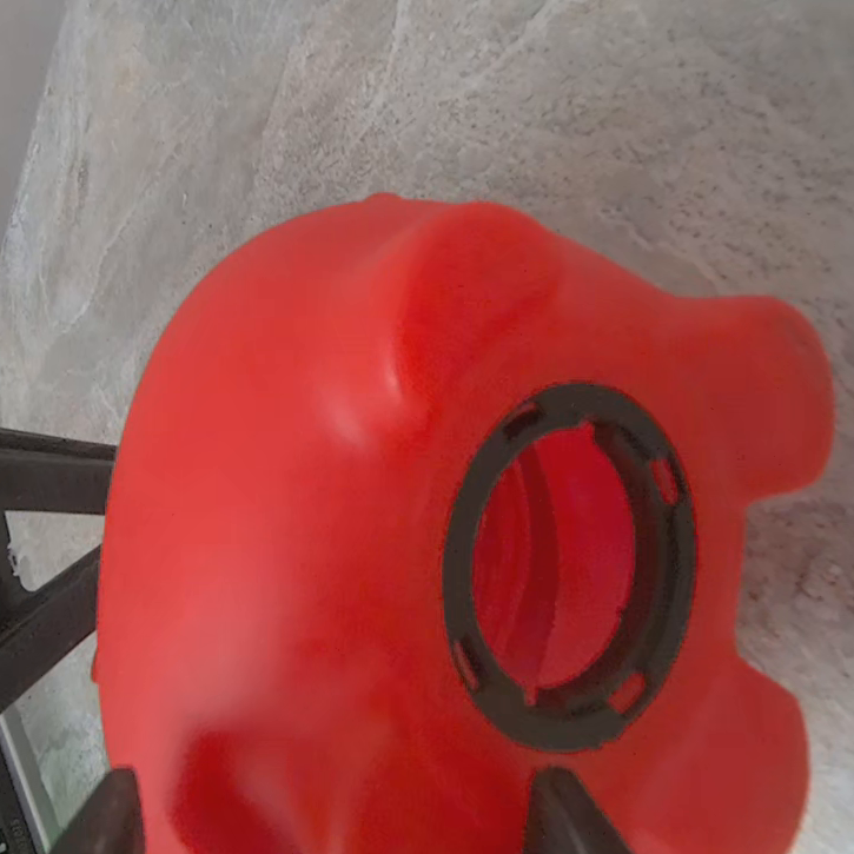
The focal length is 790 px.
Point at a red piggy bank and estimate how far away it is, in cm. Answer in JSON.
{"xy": [451, 448], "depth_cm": 9.4}
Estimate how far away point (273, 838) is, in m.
0.095
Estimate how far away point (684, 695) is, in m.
0.110
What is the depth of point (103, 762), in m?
0.321
